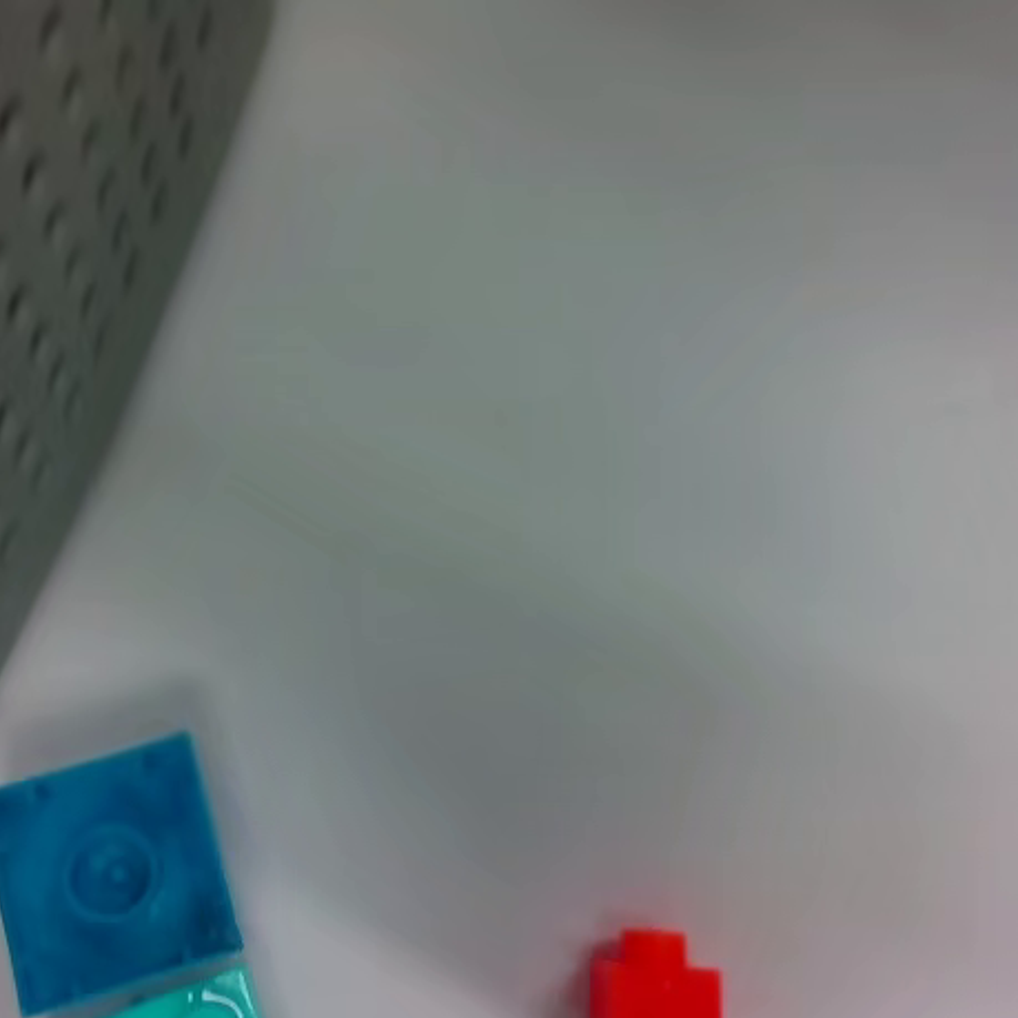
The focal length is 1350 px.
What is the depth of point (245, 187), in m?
0.226
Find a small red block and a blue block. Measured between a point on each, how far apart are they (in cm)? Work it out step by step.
Small red block: at (646, 992), depth ≈ 19.0 cm
Blue block: at (103, 852), depth ≈ 19.6 cm
Offset across the image ≈ 7.9 cm
Depth offset = 19.6 - 19.0 = 0.6 cm
Distance = √(offset across the image² + depth offset²) = √(7.9² + 0.6²) = 7.9 cm
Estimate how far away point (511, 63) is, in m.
0.232
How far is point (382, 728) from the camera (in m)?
0.209
